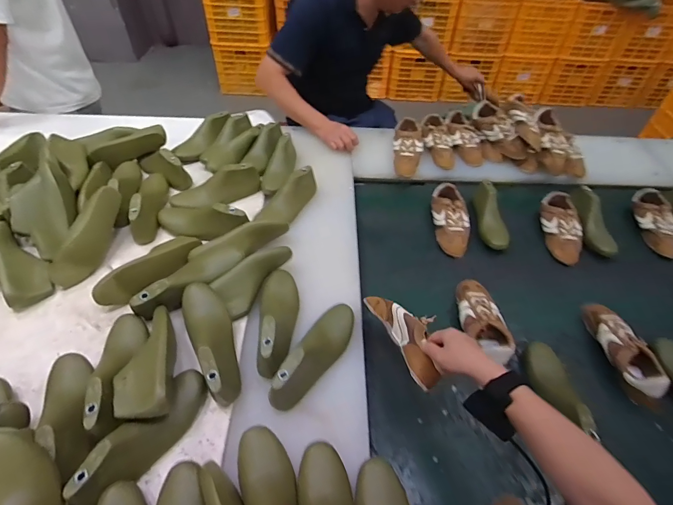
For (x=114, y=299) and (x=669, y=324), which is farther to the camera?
(x=669, y=324)

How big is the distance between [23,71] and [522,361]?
1605 mm

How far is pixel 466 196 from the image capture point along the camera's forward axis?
3.670 ft

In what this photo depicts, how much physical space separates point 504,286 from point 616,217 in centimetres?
45.0

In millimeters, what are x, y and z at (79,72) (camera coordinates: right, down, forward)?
(-876, -617, 1337)

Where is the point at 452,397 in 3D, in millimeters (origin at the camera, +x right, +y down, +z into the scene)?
(224, 279, 731)

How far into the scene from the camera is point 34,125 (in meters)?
1.211

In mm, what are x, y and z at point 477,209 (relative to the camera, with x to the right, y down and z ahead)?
(393, -119, 1052)

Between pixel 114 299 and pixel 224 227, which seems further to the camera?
pixel 224 227

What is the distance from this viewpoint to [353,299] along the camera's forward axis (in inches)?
32.19

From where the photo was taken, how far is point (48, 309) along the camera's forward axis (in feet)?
2.594

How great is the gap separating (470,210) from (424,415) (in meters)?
0.596

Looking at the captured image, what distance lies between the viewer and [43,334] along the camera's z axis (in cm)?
75.1

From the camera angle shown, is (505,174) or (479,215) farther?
(505,174)

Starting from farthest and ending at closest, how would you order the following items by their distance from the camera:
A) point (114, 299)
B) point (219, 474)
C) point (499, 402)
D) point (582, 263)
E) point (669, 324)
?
point (582, 263), point (669, 324), point (114, 299), point (219, 474), point (499, 402)

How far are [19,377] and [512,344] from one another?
916 mm

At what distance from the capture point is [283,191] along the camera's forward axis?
0.964 meters

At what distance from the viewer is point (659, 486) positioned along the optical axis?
665 mm

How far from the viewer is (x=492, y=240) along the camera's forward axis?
0.991 metres

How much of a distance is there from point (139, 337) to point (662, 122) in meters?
2.597

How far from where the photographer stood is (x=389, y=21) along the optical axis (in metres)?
1.317

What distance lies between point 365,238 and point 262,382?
0.468 m

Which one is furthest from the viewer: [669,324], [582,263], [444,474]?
[582,263]
